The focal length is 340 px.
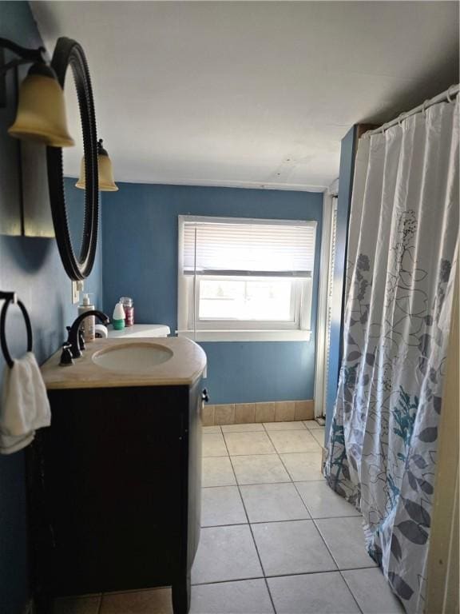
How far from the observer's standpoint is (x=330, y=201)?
2.77 meters

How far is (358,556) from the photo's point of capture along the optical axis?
1575 mm

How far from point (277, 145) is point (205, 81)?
704 mm

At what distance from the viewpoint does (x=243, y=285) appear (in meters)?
2.86

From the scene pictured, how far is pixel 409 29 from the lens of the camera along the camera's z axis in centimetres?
107

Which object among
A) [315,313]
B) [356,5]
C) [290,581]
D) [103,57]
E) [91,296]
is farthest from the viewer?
[315,313]

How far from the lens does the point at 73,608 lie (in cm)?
132

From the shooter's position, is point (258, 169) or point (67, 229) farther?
point (258, 169)

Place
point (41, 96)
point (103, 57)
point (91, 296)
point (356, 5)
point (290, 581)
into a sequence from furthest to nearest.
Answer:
1. point (91, 296)
2. point (290, 581)
3. point (103, 57)
4. point (356, 5)
5. point (41, 96)

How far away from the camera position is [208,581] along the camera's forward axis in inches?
56.6

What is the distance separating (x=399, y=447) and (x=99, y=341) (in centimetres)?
138

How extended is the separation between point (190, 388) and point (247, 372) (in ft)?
5.89

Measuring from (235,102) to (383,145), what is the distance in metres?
0.70

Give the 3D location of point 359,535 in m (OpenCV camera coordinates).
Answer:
(0.64, 1.13, 1.70)

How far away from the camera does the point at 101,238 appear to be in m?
2.65

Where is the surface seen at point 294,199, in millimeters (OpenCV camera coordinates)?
(522, -871, 2799)

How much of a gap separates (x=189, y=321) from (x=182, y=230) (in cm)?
73

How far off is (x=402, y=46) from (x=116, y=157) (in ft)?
5.36

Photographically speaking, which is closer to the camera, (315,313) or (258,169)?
(258,169)

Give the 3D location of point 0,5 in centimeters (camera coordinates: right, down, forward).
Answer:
(-56, -74, 85)

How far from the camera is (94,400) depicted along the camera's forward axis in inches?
43.6

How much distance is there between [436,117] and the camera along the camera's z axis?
4.09 feet

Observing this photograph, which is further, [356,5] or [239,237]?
[239,237]
